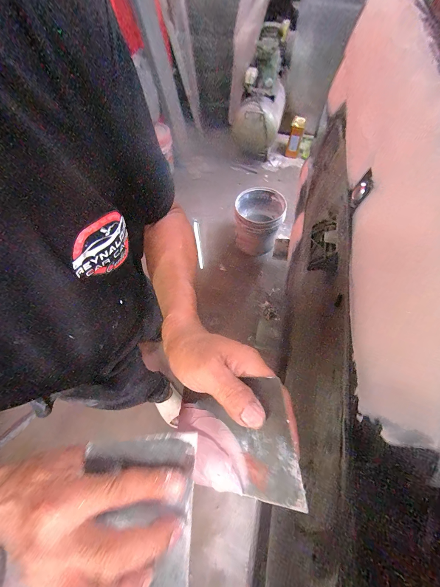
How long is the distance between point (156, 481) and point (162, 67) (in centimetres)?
231.9

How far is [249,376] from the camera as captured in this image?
0.700ft

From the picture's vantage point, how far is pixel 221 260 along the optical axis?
5.563ft

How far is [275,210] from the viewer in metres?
1.501

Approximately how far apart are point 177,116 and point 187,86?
19.0 centimetres

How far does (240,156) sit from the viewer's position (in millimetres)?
1937

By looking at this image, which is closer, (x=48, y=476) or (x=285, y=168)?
(x=48, y=476)

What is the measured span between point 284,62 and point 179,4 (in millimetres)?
767

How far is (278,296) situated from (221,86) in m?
1.431

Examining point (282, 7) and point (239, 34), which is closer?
point (239, 34)

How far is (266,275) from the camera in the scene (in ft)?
4.982

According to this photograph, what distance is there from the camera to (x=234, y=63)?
147.1cm

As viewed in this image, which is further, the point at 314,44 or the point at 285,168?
the point at 285,168

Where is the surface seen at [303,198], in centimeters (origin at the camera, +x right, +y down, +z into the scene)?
(27.5, -31.2, 81.0)

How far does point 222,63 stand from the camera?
1.534 m

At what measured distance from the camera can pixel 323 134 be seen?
622mm

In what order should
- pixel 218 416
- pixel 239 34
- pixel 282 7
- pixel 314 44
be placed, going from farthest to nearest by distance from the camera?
pixel 282 7 > pixel 314 44 > pixel 239 34 > pixel 218 416

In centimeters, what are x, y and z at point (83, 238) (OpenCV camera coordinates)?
(-12.9, -5.3, 23.3)

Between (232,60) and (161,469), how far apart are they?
198.5 centimetres

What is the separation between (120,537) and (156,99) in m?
2.315

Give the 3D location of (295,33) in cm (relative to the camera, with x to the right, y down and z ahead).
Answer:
(49.3, -168.8, 159.5)

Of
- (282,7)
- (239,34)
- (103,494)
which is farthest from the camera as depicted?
(282,7)

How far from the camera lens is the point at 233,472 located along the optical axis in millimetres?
201
